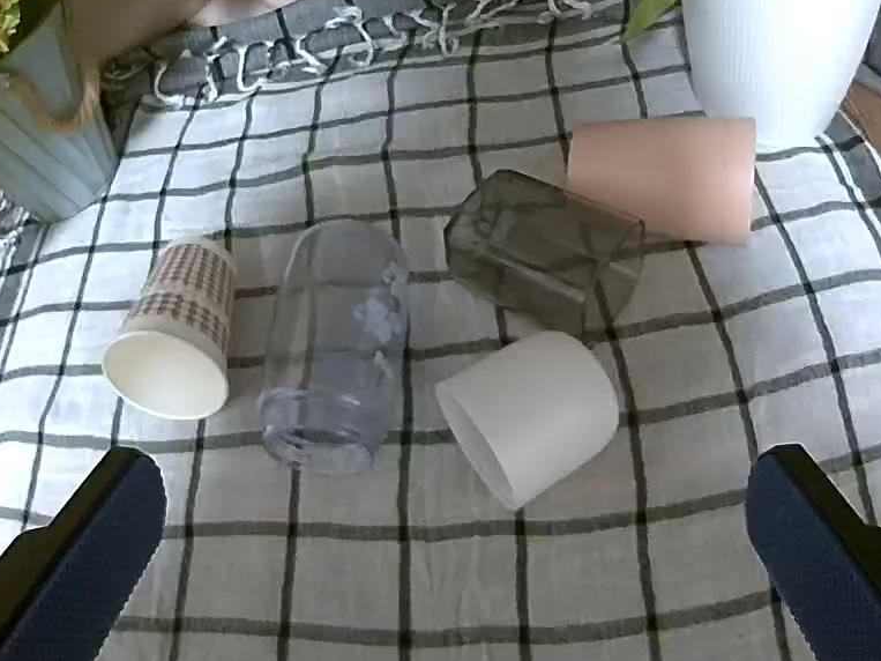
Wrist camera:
How wide do my fingers need to spread to hold the pink cup near (684, 176)? Use a full sentence.
To grasp the pink cup near (684, 176), the gripper must open about 2.5 in.
What's the depth to the small white cup near (164, 358)? Use a full sentence.
The depth of the small white cup near (164, 358) is 13.8 in.
distance from camera to the white plant pot? Use a full sentence.
The distance from the camera to the white plant pot is 14.4 in.
